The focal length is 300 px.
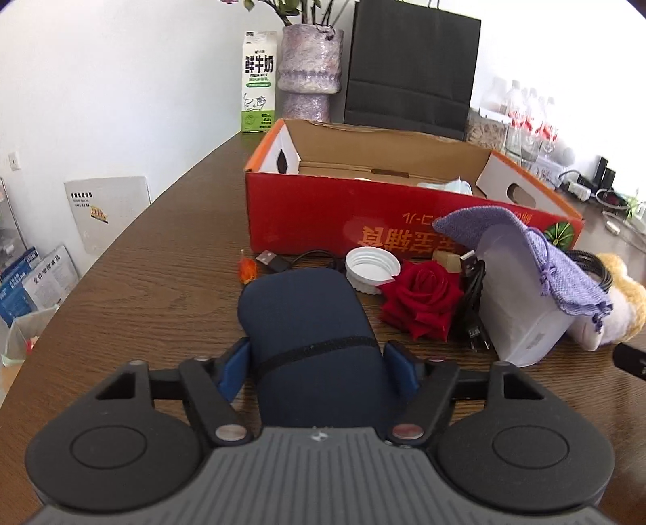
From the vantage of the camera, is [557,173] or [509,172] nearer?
[509,172]

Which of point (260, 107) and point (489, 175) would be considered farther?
point (260, 107)

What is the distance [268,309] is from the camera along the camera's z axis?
0.484 feet

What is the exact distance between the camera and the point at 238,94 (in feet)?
2.082

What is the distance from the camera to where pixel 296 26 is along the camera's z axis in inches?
17.29

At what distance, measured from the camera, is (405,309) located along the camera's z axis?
184 mm

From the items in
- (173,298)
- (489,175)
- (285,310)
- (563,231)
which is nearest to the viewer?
(285,310)

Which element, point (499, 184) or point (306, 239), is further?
point (499, 184)

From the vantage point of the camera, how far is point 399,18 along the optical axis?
428 millimetres

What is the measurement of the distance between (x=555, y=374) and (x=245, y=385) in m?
0.215

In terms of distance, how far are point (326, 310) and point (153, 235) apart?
0.693 feet

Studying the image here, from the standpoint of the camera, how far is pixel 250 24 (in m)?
0.521

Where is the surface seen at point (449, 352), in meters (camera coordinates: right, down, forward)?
(0.084, 0.054, 0.180)

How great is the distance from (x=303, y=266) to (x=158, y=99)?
0.742 metres

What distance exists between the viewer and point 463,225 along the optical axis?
202 millimetres

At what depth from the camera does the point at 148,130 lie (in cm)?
69.1

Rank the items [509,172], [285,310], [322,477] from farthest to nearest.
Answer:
[509,172] → [285,310] → [322,477]

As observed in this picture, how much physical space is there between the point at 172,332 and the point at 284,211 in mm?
117

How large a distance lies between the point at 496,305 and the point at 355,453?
0.542ft

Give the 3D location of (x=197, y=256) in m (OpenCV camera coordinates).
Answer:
(-0.105, -0.012, 0.242)

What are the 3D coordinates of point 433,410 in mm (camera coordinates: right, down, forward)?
(29, 36, 67)

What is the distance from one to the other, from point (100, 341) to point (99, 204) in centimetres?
96.9

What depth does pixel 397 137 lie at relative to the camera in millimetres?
394
